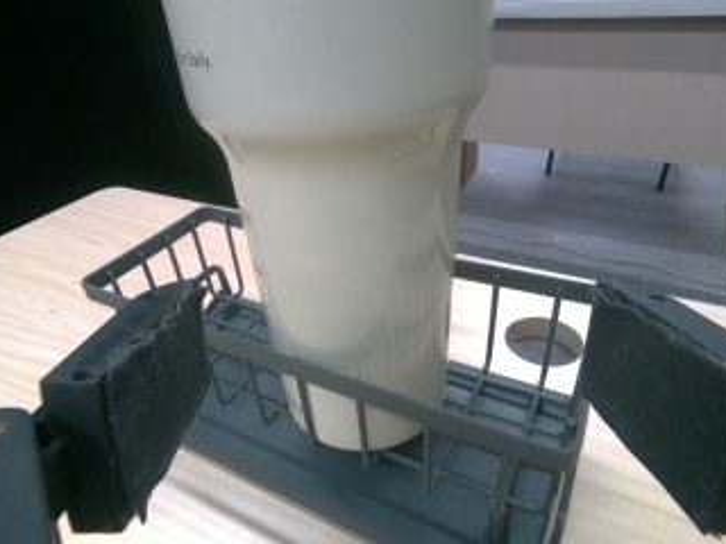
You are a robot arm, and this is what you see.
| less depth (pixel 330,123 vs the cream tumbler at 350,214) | pixel 330,123 |
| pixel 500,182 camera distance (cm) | 213.4 |
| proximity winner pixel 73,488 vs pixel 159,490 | pixel 73,488 |
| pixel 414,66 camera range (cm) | 12.3 |
